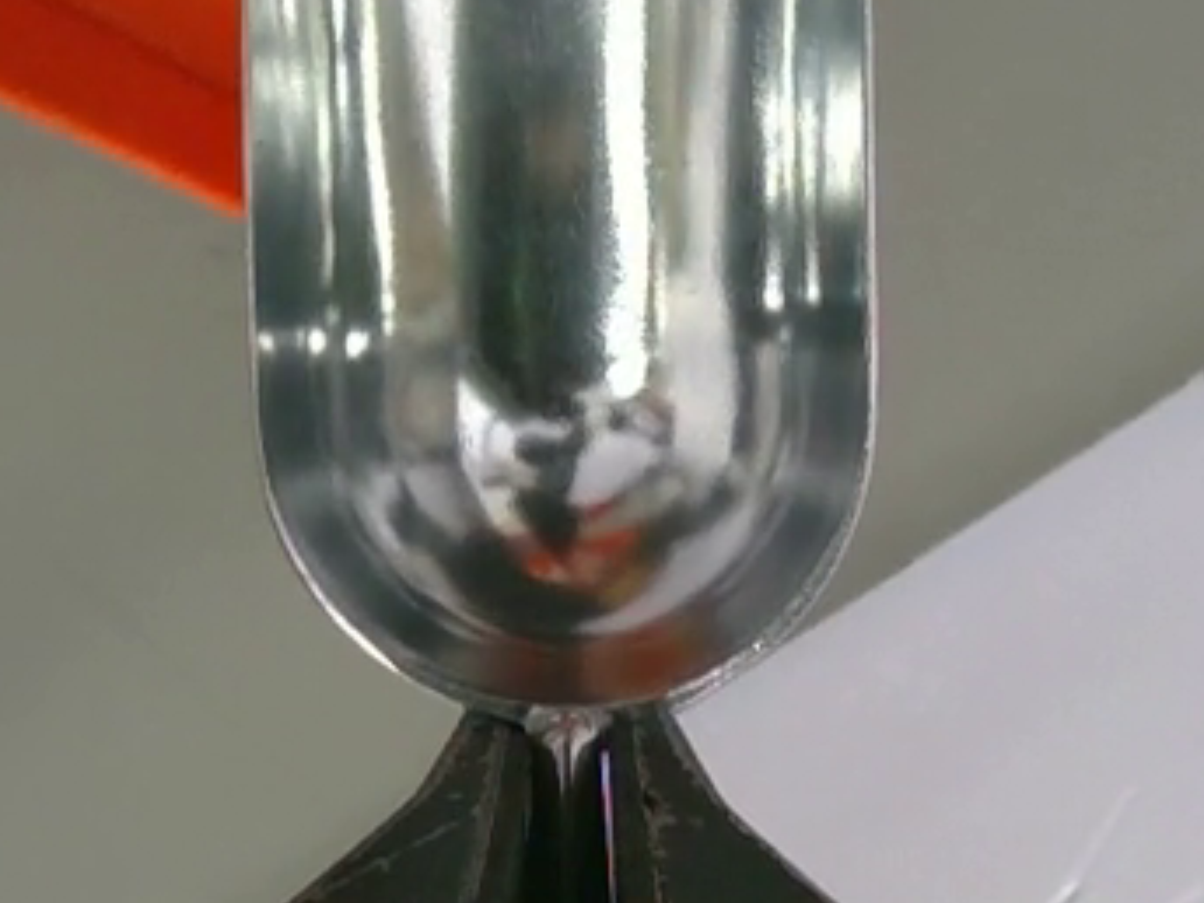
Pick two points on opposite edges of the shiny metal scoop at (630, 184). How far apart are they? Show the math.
Actual size ≈ 5.8 cm
Edge pixels: (249, 189), (868, 181)
Size in the image = sqrt((868 - 249)^2 + (189 - 181)^2) = 619 px
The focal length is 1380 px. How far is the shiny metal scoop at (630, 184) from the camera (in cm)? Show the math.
Depth = focal length * actual size / size in the image = 1380 * 5.8 / 619 = 12.9 cm
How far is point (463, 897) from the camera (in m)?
0.085
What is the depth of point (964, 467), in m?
0.452
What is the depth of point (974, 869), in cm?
45.6
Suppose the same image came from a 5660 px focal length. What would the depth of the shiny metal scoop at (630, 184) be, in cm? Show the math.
Depth = focal length * actual size / size in the image = 5660 * 5.8 / 619 = 53.0 cm
